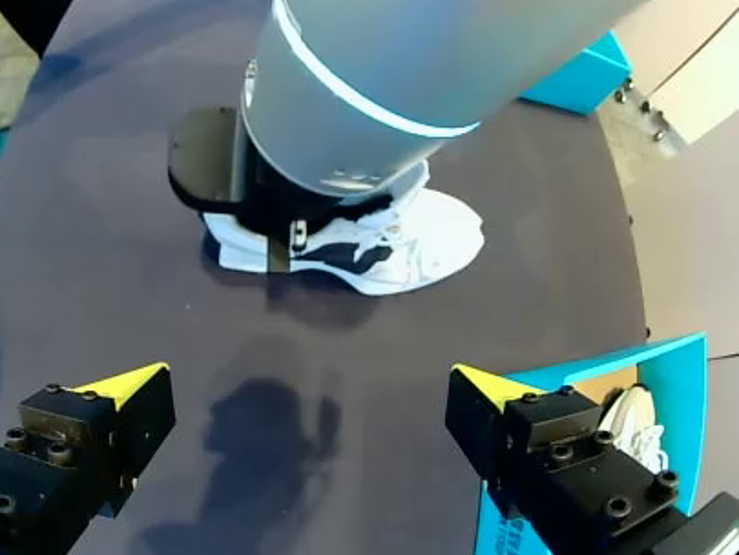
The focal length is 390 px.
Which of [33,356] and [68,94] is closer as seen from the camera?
[33,356]

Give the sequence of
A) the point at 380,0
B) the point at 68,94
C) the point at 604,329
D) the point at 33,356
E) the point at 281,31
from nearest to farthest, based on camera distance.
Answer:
1. the point at 380,0
2. the point at 281,31
3. the point at 33,356
4. the point at 68,94
5. the point at 604,329

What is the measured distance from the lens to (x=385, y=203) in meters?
0.31

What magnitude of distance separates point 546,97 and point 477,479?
0.56 m

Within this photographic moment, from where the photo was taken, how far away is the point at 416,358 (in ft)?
1.36

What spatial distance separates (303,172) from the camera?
0.531 feet

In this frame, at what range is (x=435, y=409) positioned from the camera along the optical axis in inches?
16.11

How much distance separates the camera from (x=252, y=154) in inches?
8.07

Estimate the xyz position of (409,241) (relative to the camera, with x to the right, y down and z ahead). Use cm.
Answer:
(3.9, -3.4, 37.3)

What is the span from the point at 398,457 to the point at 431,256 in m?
0.22

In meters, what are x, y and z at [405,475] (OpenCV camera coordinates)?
(0.047, 0.219, 0.386)

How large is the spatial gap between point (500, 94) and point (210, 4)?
57.8 cm

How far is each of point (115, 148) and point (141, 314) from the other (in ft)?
0.69

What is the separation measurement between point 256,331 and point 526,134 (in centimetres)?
47.3

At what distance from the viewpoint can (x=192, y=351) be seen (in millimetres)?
359

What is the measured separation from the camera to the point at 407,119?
11.6 cm

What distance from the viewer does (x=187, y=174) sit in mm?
207

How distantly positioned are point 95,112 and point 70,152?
0.218 feet

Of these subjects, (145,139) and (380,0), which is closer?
(380,0)

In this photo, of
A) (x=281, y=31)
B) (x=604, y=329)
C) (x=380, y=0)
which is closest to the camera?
(x=380, y=0)

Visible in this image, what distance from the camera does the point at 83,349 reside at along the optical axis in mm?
325

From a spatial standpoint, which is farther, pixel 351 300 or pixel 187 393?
pixel 351 300

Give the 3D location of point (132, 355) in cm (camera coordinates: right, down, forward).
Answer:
(-24.1, 8.8, 34.0)
